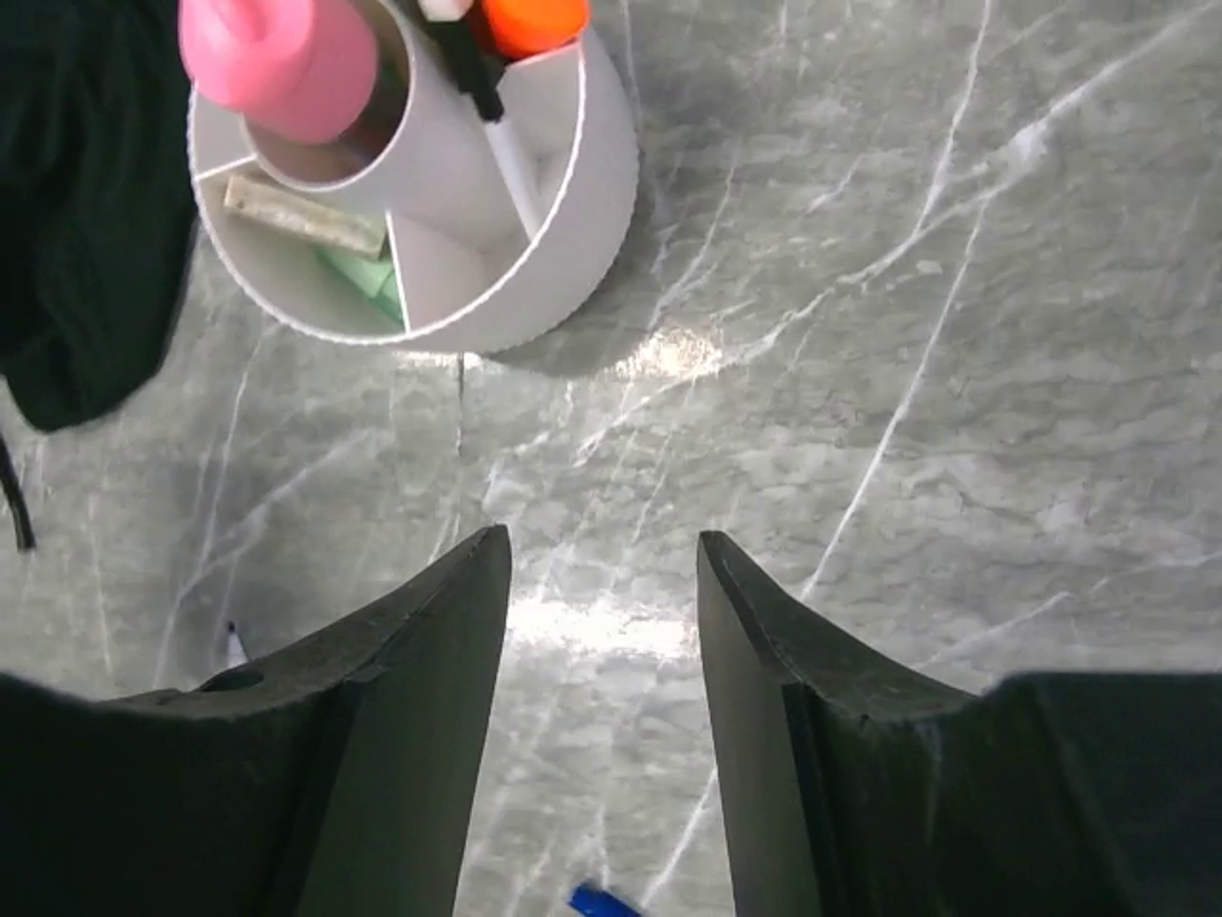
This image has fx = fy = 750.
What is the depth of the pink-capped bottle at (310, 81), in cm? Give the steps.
Physical size ~ 5.4 cm
Endpoints: (193, 81), (401, 81)
Size in the image = 401 - 193 = 208 px
Distance from the camera = focal length * physical size / size in the image = 750 * 5.4 / 208 = 19.5 cm
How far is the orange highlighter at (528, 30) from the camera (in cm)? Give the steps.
Physical size ~ 2.6 cm
Endpoints: (491, 30), (581, 30)
Size in the image = 581 - 491 = 90 px
Distance from the camera = focal length * physical size / size in the image = 750 * 2.6 / 90 = 21.7 cm
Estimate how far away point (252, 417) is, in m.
0.38
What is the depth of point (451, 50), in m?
0.22
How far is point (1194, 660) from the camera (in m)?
0.27
